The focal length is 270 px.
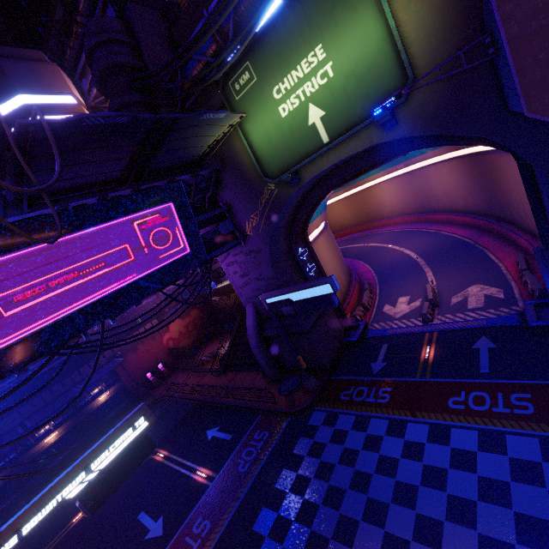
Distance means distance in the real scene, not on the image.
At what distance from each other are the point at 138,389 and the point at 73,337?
2493cm

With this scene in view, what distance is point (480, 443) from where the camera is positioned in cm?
1066

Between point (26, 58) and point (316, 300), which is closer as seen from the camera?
point (316, 300)

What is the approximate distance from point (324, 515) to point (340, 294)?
16660mm

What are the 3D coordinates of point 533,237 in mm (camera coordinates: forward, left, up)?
(19641, -18505, 2670)

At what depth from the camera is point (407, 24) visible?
9.59m

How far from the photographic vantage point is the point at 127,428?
10008 mm

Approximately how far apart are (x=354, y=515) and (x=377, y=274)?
2439cm

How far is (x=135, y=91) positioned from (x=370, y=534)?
2370 centimetres

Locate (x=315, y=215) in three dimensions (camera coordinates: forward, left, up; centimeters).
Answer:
(2378, -353, 509)

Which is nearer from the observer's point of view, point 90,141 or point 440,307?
point 90,141

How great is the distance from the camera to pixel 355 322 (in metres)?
22.9

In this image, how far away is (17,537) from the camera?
7.60 m

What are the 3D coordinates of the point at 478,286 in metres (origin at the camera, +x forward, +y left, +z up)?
(19.91, -14.77, -0.90)

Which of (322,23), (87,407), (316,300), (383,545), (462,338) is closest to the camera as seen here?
(383,545)

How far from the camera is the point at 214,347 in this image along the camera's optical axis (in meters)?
34.8

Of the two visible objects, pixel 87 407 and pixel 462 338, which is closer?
pixel 462 338

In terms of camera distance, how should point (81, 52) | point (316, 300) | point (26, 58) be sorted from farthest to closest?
point (81, 52) → point (26, 58) → point (316, 300)

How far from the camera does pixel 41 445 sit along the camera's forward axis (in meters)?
25.0

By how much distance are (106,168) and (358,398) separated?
16.7 m

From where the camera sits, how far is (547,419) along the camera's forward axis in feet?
33.8

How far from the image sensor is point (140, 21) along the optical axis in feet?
54.3

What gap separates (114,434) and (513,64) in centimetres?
1485
